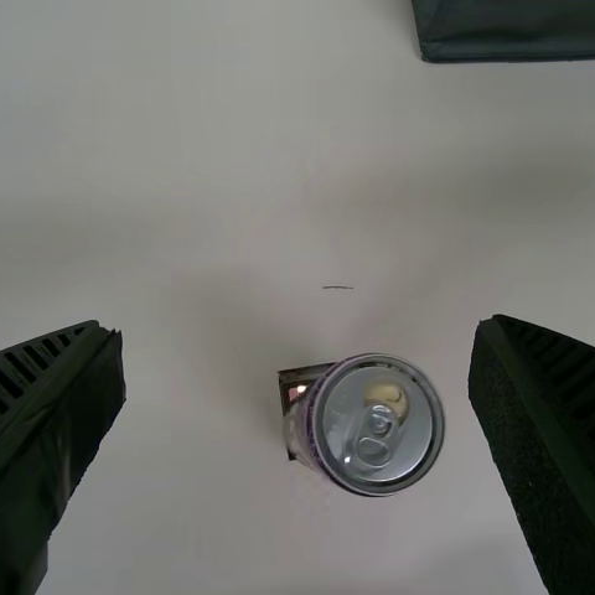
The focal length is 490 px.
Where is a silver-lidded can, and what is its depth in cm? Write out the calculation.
Location: (367, 427)
Edge pixels: (334, 481), (407, 362)
Span in the image = sqrt((407 - 334)^2 + (481 - 362)^2) = 140 px
Actual span: about 5.6 cm
Distance from the camera = focal length * actual span / span in the image = 490 * 5.6 / 140 = 19.6 cm
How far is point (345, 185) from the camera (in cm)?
38.7
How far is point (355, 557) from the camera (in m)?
0.315
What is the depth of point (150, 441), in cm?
31.5
